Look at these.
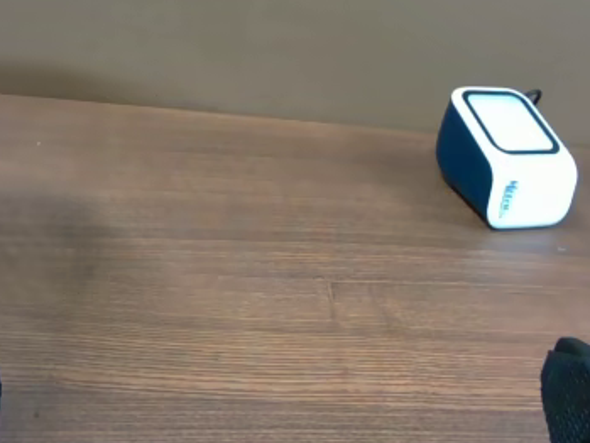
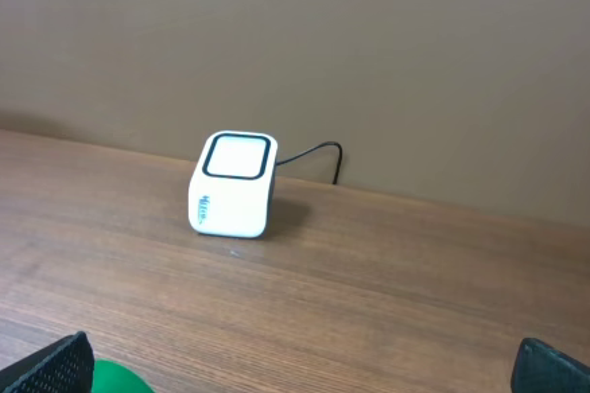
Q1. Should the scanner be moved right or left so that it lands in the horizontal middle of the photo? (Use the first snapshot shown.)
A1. left

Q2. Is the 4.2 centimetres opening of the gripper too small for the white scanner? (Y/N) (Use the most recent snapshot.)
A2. Y.

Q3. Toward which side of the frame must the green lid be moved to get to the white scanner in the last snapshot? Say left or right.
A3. right

